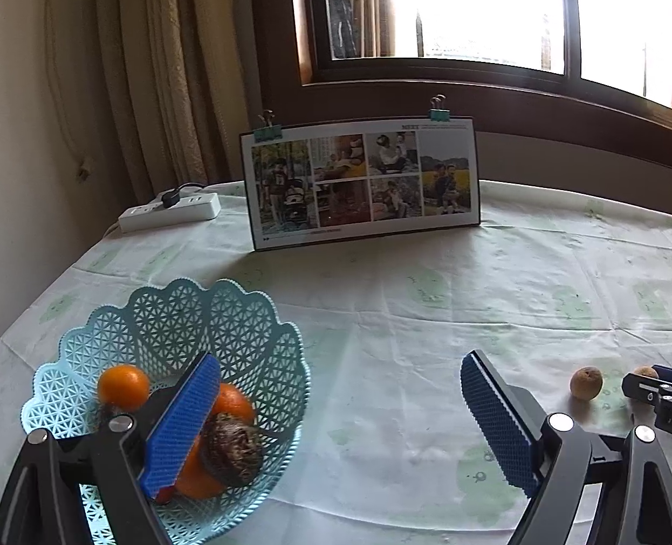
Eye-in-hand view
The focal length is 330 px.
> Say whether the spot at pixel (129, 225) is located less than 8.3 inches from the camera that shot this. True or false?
false
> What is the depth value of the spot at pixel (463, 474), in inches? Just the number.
6
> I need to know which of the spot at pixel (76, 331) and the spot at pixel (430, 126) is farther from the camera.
spot at pixel (430, 126)
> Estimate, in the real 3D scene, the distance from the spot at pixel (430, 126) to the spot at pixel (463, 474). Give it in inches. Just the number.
15
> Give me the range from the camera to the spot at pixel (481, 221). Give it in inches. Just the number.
16
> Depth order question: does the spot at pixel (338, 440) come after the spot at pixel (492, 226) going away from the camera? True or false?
false
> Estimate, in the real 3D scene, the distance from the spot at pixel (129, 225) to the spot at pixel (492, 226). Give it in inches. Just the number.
23
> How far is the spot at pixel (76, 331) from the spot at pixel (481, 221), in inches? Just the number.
19
